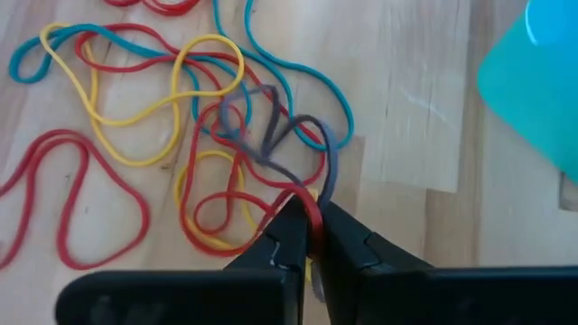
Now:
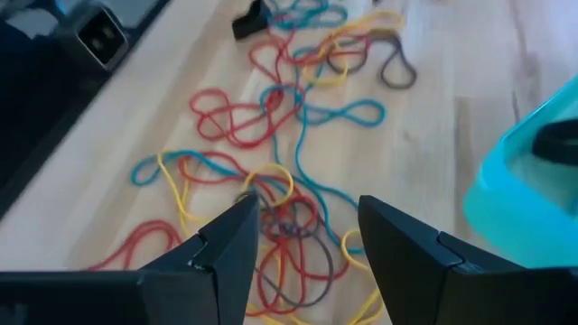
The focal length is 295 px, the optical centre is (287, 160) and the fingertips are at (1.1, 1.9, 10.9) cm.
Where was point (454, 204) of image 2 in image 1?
[466, 79]
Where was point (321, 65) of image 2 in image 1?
out of view
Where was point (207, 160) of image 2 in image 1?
[117, 37]
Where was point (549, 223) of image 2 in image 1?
out of view
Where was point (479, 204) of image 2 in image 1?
[505, 72]
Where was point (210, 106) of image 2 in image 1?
out of view
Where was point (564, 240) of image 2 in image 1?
out of view
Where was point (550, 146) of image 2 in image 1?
out of view
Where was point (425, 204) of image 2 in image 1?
[427, 79]
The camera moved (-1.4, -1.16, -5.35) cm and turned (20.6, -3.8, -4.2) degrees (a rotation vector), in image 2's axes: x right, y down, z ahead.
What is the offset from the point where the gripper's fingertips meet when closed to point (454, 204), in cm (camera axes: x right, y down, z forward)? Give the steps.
In image 1: (466, 79)
Lens distortion: small
With the camera's turn undone = (466, 79) rotated by (-20.6, 3.8, 4.2) degrees = (491, 200)
Parallax in x = 491 - 454 = 37 px
Pixels from centre = 491 - 287 = 204 px
Depth = (focal length · move right - pixels from centre · move ahead) / parallax = (295 · (-1.4) - 204 · (-5.35)) / 37 = (-413 - (-1091.4)) / 37 = 678.4 / 37 = 18.3 cm
Right of the camera ≈ 10.5 cm
Down from the camera ≈ 2.8 cm
Offset = (right, down, depth) - fingertips = (10.5, 2.8, 18.3) - (1.1, 1.9, 10.9) = (9.4, 0.9, 7.4) cm
Would the fingertips close on that exact spot? no
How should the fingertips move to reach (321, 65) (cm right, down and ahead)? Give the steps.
In image 1: out of view, so can't triangulate
Depth by eye ≈ 27.0 cm
Right of the camera = (x - centre x) · depth / focal length = (321 - 287) · 27.0 / 295 = 3.1 cm
Down from the camera = (y - centre y) · depth / focal length = (65 - 160) · 27.0 / 295 = -8.7 cm
Offset = (right, down, depth) - fingertips = (3.1, -8.7, 27.0) - (1.1, 1.9, 10.9) = (2.0, -10.6, 16.1) cm
Would the fingertips close on that exact spot? no
